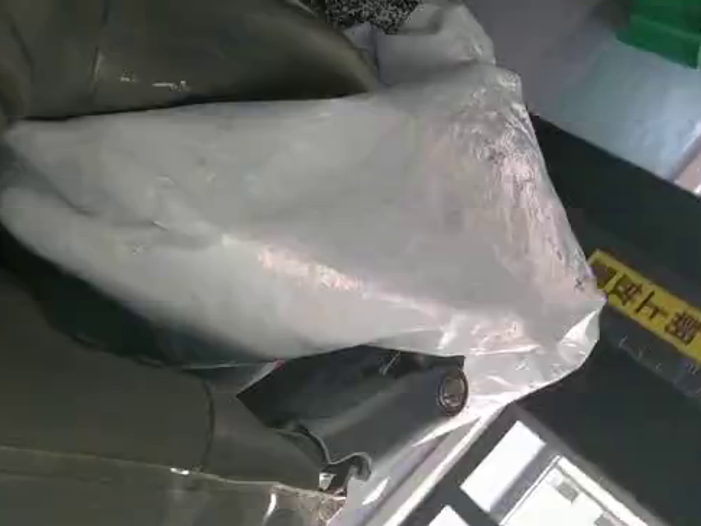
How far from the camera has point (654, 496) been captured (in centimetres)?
25.0

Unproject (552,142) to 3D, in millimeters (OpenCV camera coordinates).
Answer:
(120, -71, 358)

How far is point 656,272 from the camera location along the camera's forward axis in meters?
0.296

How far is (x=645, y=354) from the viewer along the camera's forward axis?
0.279 metres

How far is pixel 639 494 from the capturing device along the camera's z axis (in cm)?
25.3

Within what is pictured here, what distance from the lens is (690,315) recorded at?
11.02 inches

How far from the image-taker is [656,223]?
309 mm

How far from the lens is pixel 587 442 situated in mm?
271

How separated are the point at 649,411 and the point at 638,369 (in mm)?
20

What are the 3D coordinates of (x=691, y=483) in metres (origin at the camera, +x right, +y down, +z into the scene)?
(0.142, 0.092, 0.247)

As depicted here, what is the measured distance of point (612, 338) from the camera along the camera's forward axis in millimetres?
289

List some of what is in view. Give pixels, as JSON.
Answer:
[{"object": "parcel", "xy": [307, 227]}]
